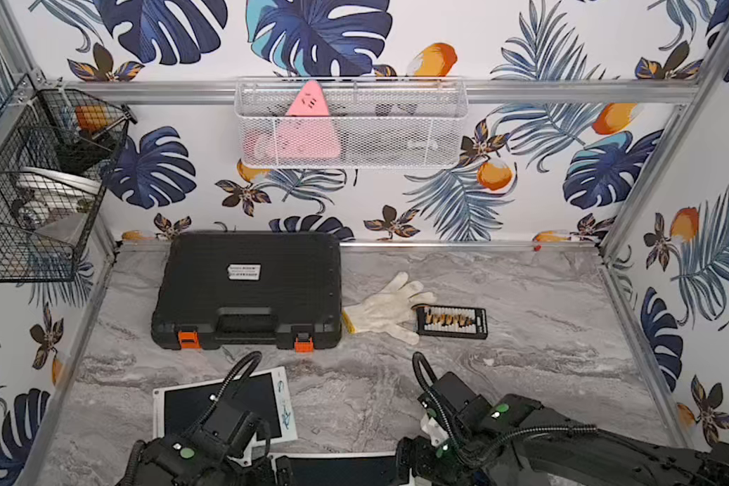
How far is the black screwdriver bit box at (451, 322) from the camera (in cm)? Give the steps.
Actual span ~ 15.2 cm
Endpoints: (414, 319), (488, 324)
Apparent span = sqrt((488 - 414)**2 + (324 - 319)**2) = 74 px
Focal length ~ 520 px
Distance from the camera = focal length * actual span / apparent span = 520 * 15.2 / 74 = 106.8 cm
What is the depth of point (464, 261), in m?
1.222
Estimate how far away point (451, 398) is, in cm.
69.3
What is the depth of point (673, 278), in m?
1.047
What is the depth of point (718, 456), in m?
0.471
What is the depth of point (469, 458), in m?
0.703
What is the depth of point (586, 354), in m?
1.058
